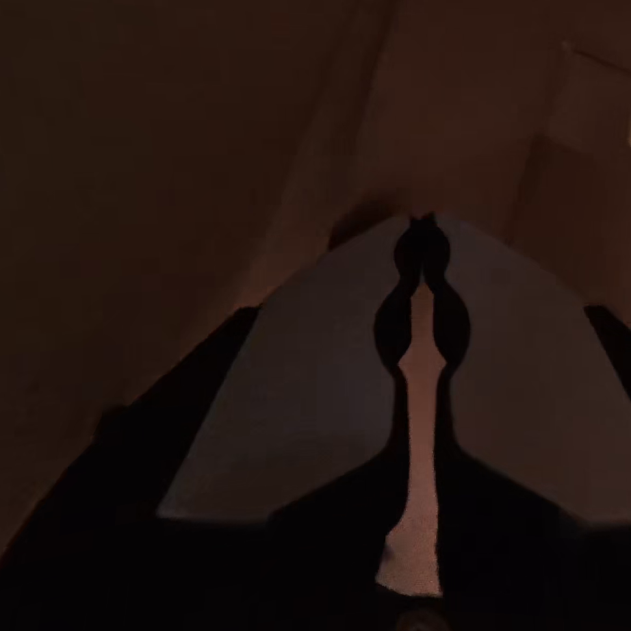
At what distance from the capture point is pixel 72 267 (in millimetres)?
75

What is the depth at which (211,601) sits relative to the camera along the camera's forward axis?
0.199ft

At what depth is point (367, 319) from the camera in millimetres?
93

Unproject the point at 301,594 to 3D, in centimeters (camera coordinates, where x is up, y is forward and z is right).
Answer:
(-2.7, 5.9, 0.0)

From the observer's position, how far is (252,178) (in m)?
0.095

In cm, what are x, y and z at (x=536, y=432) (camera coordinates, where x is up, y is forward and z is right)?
(-1.5, 7.0, 3.0)

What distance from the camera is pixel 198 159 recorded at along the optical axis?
8.3 cm

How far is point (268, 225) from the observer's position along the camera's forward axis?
4.22 inches

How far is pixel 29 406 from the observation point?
0.093 meters

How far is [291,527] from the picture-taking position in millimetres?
68

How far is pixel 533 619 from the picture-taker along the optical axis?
50 mm
